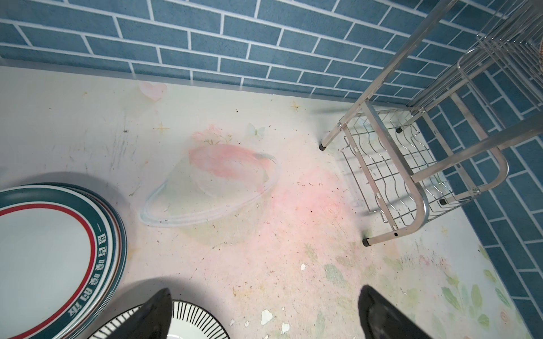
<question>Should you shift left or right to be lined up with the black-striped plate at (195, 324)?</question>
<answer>Left.</answer>
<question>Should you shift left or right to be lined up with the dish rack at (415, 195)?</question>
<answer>Right.</answer>
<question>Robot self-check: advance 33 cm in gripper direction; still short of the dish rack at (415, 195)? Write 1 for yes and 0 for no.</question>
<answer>0</answer>
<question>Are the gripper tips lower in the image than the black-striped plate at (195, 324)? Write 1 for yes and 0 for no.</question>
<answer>0.</answer>
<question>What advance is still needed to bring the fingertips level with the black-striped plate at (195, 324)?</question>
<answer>Around 86 mm.</answer>
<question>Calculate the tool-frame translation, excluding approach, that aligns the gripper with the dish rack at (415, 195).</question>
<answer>Right 231 mm, down 62 mm.</answer>
